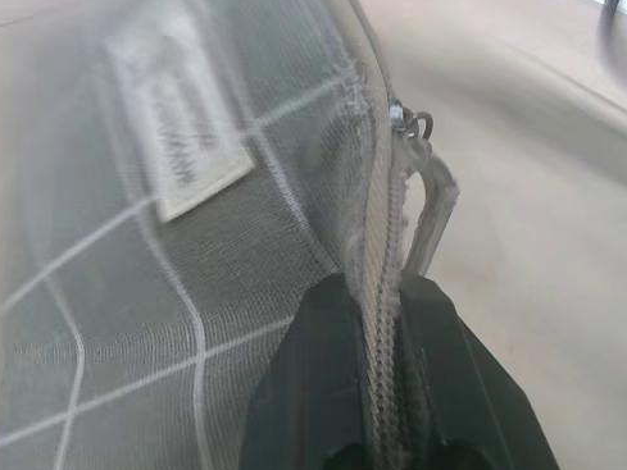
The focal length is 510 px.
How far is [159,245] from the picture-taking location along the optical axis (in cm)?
12.5

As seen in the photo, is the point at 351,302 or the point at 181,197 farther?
the point at 181,197

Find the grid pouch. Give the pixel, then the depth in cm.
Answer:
(155,325), 11.6 cm

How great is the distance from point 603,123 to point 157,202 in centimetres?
25.1

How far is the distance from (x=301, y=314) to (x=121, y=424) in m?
0.059

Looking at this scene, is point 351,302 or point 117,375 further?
point 117,375

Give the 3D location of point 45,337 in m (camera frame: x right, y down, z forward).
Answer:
(-0.070, 0.027, 0.130)

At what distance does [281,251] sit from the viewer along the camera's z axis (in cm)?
11.0

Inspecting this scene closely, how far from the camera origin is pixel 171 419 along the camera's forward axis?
0.102m

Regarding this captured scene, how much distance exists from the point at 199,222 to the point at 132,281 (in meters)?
0.023

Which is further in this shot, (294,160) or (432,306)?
(294,160)

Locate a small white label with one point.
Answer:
[177, 119]

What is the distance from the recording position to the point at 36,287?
137 mm

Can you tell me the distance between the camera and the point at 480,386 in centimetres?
6.1

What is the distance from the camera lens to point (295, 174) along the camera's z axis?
11.2cm

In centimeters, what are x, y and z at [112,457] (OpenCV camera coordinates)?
(-4.2, 4.6, 10.2)

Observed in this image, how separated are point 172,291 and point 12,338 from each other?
53 millimetres

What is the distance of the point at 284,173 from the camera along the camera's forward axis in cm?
11.4

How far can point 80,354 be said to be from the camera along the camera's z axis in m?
0.123
